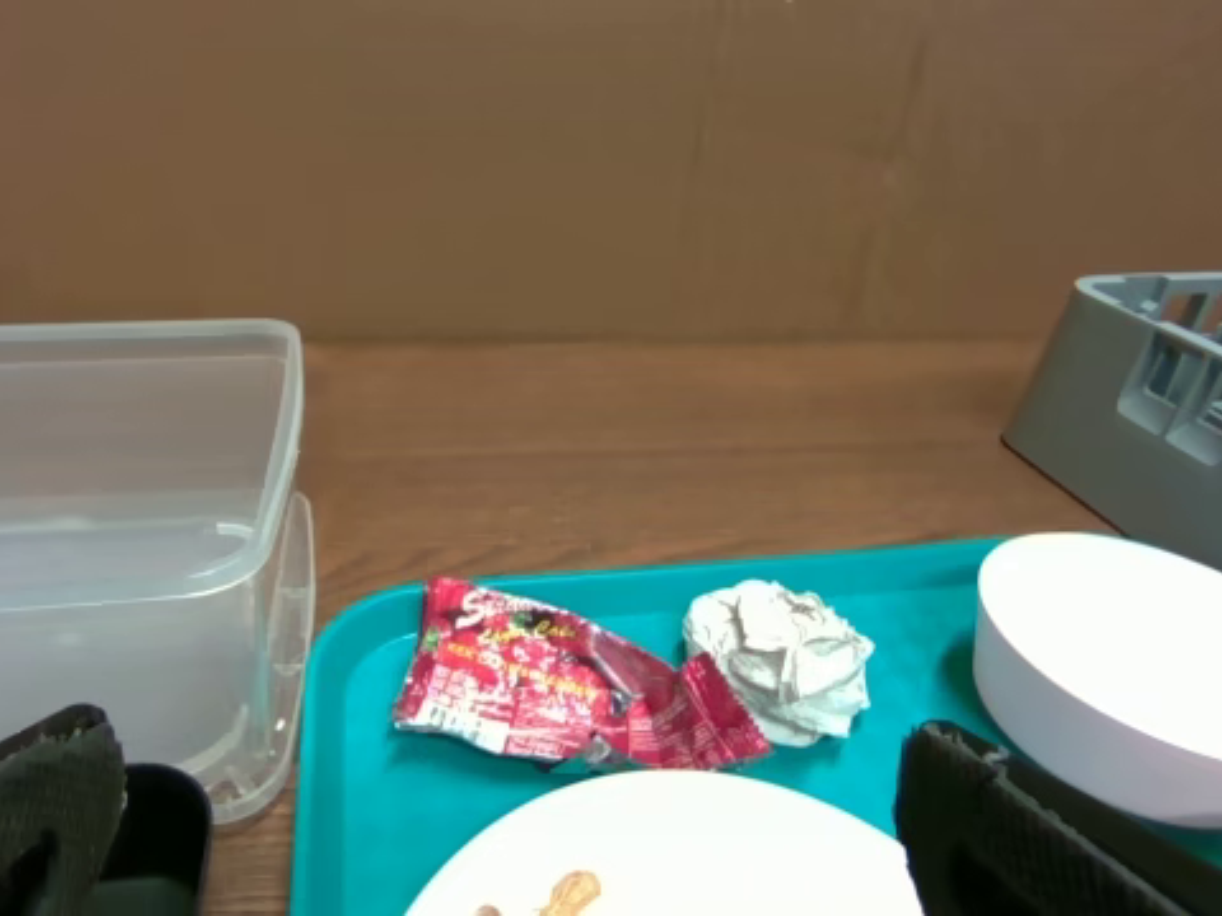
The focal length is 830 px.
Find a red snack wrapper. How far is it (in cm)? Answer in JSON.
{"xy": [535, 685], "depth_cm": 30.3}
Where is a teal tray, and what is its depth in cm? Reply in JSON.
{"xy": [403, 792], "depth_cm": 28.2}
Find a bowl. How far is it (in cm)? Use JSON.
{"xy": [1146, 662], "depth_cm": 28.3}
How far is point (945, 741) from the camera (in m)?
0.087
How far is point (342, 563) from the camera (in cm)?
39.4
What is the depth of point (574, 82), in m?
0.541
